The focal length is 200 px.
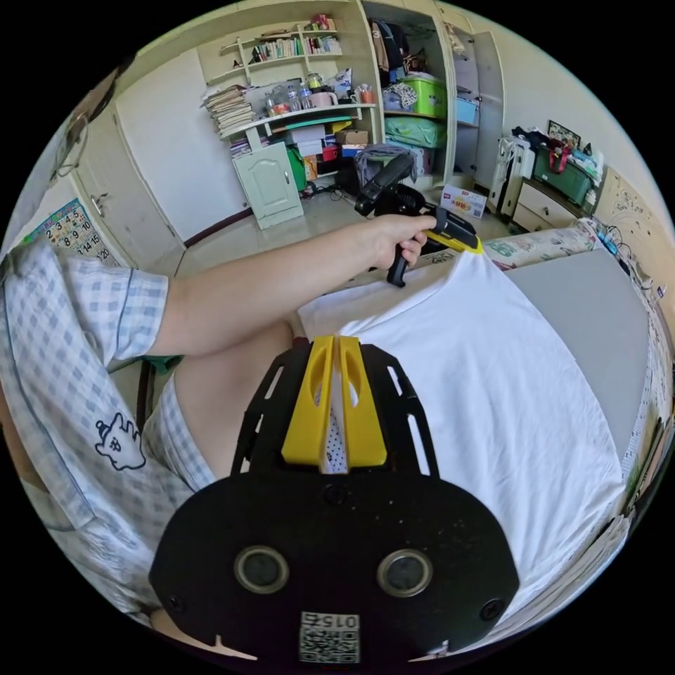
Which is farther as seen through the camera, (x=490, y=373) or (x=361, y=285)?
(x=361, y=285)

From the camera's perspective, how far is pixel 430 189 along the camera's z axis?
233.4 centimetres

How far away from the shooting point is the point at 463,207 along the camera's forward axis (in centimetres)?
185.6

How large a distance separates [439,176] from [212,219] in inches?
143.47

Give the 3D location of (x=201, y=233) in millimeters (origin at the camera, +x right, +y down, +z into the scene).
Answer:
(-2281, -1840, 2539)

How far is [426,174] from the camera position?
2206 mm

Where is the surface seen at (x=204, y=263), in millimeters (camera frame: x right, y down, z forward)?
(-1773, -1073, 2147)

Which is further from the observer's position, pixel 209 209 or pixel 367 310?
pixel 209 209

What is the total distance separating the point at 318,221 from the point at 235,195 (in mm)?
1554

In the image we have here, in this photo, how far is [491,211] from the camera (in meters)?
1.71

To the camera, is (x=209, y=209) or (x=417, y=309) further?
(x=209, y=209)

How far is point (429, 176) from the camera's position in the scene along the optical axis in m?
2.17

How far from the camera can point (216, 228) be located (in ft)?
8.46

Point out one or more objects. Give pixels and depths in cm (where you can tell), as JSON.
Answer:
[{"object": "small white cabinet", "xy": [267, 183], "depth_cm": 177.2}, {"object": "grey board", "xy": [598, 337]}]

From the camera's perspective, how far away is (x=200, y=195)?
2.02 metres

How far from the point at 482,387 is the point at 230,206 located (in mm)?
3632

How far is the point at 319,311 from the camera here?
0.40m

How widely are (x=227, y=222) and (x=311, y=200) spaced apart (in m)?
1.40
